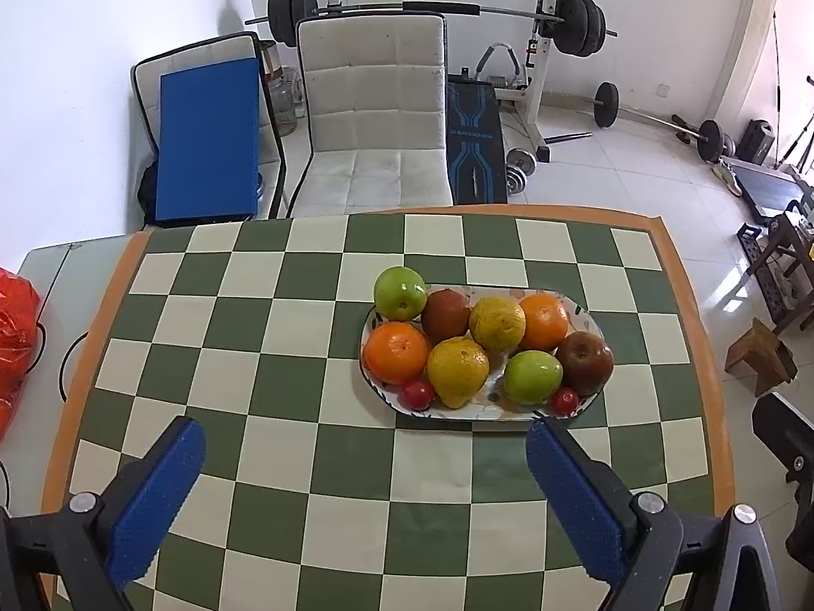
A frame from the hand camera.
Question: What width must the gripper clear to close on the lemon at [458, 365], in cm?
Answer: Roughly 5.8 cm.

Question: Not the length, the width: how wide is the orange at [394, 356], in cm?
Answer: Roughly 6.1 cm.

Question: How far away does the lemon at [458, 365] sit from the point where this was shot, in cm?
Answer: Roughly 35.1 cm.

Question: Let me know the depth of the checkered cloth at [345, 549]. I need it in cm.
Answer: Roughly 32.5 cm.

Question: The orange at [394, 356] from the lemon at [458, 365], distance, in cm?
Answer: Roughly 6.2 cm.

Question: Give the depth of the orange at [394, 356] relative to the camera. I need it in cm.
Answer: Roughly 37.2 cm.

